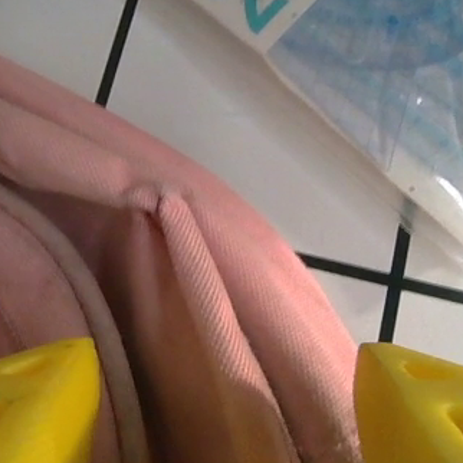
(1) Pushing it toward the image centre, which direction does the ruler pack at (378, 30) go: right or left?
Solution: left
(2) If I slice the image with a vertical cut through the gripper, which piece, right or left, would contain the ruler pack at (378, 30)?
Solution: right
